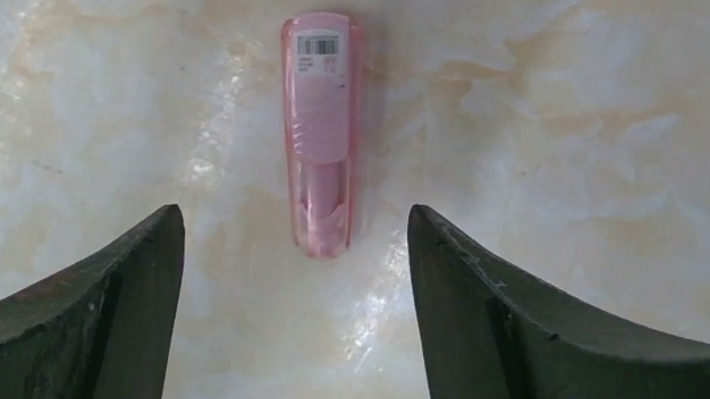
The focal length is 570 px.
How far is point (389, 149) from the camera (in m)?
0.201
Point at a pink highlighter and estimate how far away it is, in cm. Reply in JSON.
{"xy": [321, 35], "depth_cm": 18.2}
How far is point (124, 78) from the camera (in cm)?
20.9
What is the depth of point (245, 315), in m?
0.222
